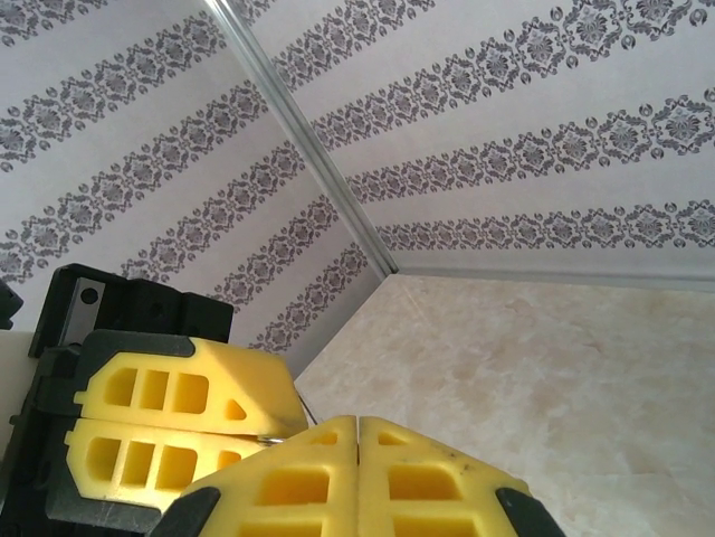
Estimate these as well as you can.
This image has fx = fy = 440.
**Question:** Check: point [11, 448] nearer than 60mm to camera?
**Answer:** no

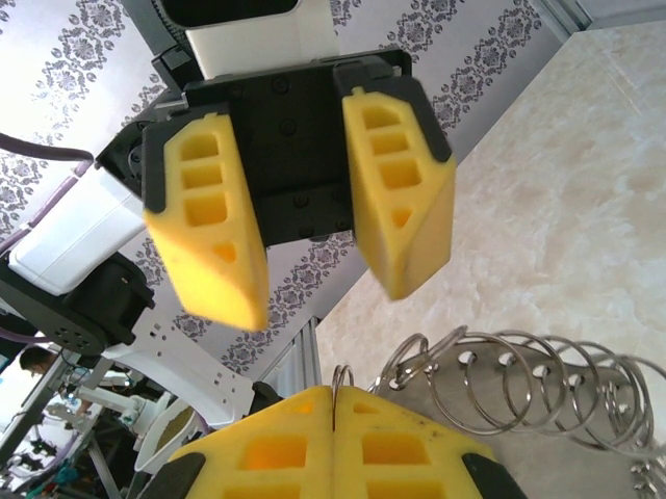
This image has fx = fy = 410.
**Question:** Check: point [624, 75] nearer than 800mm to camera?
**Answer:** yes

